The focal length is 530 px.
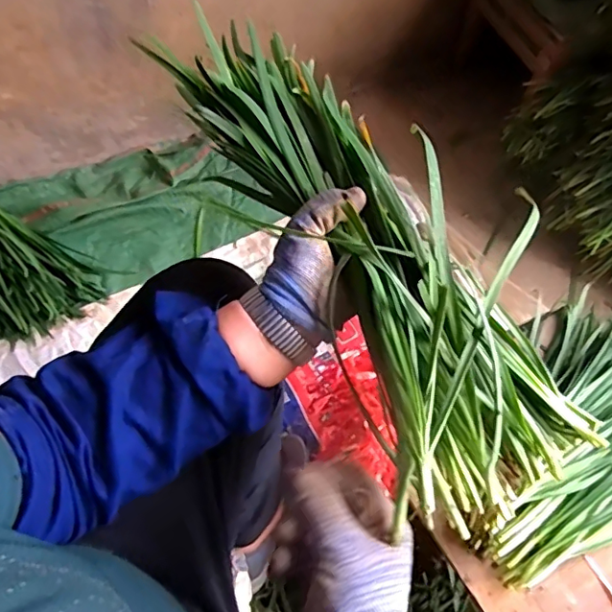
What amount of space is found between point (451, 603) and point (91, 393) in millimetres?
639

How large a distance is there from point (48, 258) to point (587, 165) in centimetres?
106.4

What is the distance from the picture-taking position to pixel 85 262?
3.584 feet

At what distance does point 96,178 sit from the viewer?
1190mm

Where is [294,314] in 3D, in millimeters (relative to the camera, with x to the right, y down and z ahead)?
(-9, 6, 402)

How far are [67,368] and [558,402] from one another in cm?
36.9

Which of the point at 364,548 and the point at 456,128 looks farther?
the point at 456,128

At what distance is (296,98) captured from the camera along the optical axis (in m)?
0.424

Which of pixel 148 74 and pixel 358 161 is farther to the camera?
pixel 148 74

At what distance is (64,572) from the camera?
0.901 ft

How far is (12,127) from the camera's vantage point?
3.397ft

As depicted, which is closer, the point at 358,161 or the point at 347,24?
the point at 358,161

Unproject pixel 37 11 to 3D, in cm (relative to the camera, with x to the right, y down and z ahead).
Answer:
(-46.5, -51.2, 91.1)

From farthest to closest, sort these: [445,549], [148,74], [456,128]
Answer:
[456,128] → [148,74] → [445,549]

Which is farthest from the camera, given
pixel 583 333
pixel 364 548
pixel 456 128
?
pixel 456 128

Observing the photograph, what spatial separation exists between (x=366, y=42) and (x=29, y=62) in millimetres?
738

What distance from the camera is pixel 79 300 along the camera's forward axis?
3.389 ft

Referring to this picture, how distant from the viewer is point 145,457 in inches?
15.25

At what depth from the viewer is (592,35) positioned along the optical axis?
3.170 ft

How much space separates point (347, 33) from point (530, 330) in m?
0.846

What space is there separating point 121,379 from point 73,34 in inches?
32.80

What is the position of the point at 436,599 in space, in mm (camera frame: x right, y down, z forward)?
(186, 415, 773)

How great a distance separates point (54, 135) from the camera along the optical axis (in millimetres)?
1095
